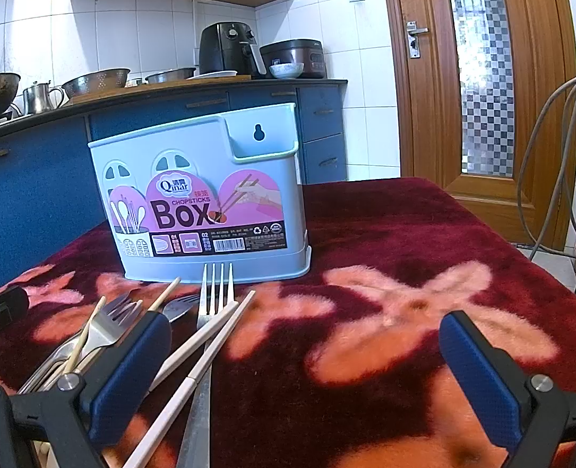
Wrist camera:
Which one is more in the foreground, the fork seen at (216, 303) or the surface at (361, 384)? Reply in plain English.
Answer: That's the surface at (361, 384).
Estimate how far the wooden door seen at (478, 38) lies from the fork seen at (216, 303) in the physical scene. Answer in centimeters. Reply in plain English.
Answer: Best guess: 150.4 cm.
What's the range from the camera to the surface at (532, 96) (centimeters)? Reply in plain English.
Answer: About 101.0 cm.
distance camera the wooden door seen at (478, 38)
Answer in centimeters. Reply in plain English.
Answer: Depth: 105.4 cm.
